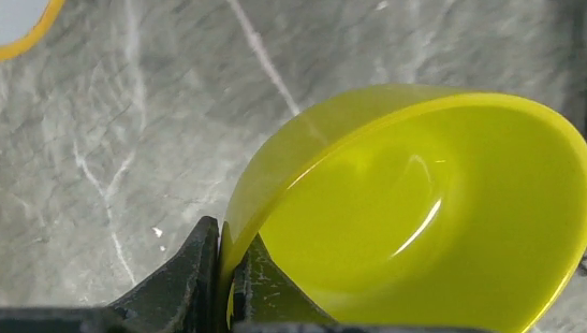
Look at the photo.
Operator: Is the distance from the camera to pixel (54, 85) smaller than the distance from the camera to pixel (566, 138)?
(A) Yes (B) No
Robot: (B) No
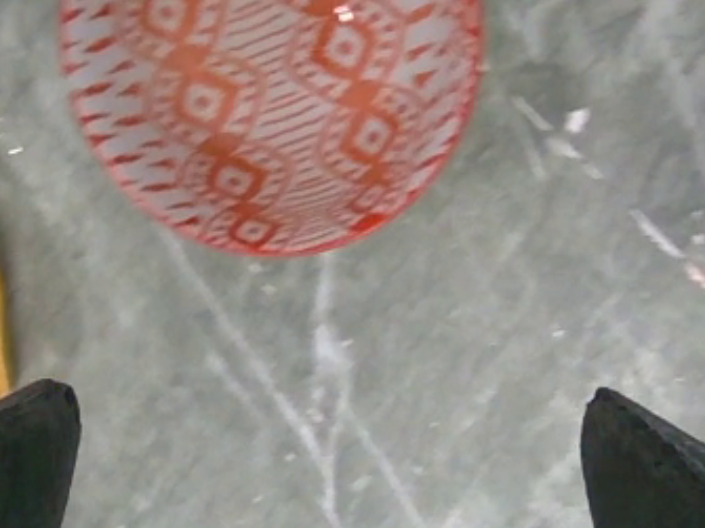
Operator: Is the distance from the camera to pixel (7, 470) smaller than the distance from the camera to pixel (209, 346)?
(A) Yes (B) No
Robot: (A) Yes
